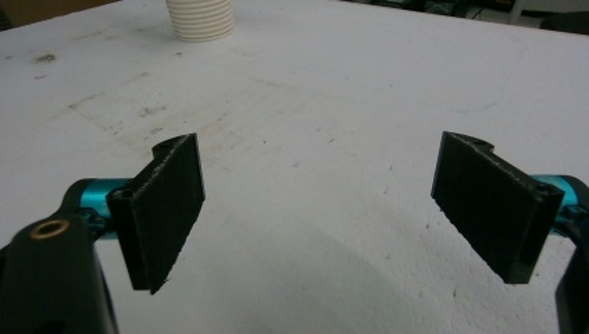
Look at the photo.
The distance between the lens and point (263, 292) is 0.128 m.
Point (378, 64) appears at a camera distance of 0.277 m.
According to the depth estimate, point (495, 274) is 0.128 m from the camera.
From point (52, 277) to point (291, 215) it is 0.115 m.
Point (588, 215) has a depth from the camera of 0.065 m.
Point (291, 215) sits 0.158 m from the camera.
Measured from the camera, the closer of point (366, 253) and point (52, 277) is point (52, 277).
